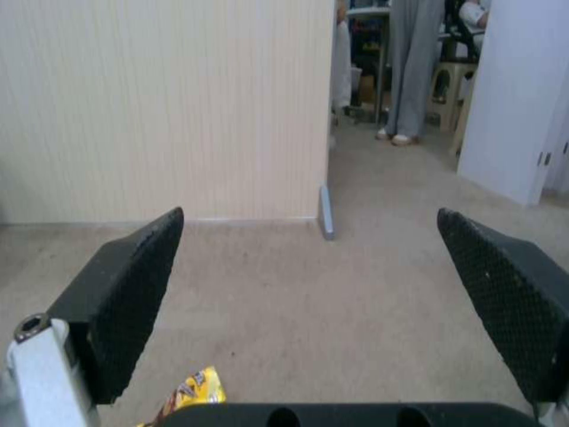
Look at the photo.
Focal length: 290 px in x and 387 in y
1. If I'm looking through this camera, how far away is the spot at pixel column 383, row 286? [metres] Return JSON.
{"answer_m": 0.8}
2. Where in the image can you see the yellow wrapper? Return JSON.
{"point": [189, 388]}
